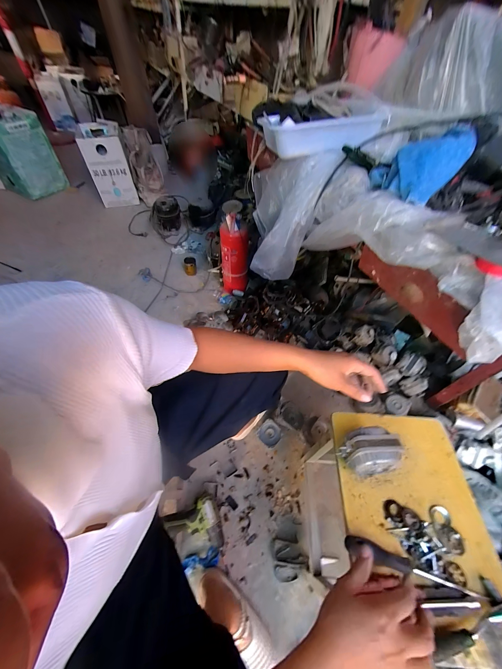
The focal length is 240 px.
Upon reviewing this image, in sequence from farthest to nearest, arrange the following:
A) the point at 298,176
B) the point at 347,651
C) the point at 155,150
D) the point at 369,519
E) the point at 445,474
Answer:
the point at 155,150, the point at 298,176, the point at 445,474, the point at 369,519, the point at 347,651

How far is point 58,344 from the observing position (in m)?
0.17

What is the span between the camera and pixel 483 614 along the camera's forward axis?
34.0 cm

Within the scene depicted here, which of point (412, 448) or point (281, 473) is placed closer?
point (412, 448)

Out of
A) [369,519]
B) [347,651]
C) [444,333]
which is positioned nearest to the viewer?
[347,651]

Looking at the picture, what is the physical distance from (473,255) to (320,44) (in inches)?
42.07

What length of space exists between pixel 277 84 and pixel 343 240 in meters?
0.90

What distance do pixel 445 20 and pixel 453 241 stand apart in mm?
556

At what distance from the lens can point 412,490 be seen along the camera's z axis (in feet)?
1.44

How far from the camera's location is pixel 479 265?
1.305 feet

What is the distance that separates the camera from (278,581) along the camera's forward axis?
680mm

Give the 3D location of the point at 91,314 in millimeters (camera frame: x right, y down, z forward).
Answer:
(-129, -16, 195)

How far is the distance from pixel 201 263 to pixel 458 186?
1.27 meters

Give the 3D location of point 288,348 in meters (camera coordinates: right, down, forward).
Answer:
(0.063, 0.023, 0.406)

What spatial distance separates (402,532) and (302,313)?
2.722 feet

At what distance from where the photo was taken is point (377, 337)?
102.0cm

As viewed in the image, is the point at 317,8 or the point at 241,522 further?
the point at 317,8

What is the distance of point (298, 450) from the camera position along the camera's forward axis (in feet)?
2.84

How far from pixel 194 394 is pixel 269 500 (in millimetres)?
503

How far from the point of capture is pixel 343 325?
42.64 inches

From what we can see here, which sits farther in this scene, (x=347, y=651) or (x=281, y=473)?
(x=281, y=473)

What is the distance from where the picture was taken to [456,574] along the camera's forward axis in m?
0.37

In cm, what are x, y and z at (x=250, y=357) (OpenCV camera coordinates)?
(0.0, 3.9, 40.9)
